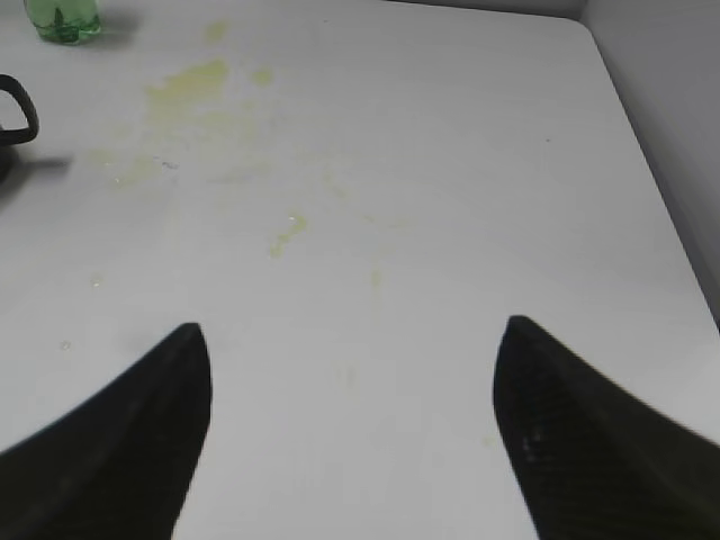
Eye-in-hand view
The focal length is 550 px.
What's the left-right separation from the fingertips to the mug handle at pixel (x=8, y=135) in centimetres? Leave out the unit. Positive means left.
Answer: 24.0
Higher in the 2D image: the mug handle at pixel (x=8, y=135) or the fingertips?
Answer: the mug handle at pixel (x=8, y=135)
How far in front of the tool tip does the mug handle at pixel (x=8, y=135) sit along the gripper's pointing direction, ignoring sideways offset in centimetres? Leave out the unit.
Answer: 29.7
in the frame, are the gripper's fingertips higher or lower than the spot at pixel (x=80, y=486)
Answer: higher
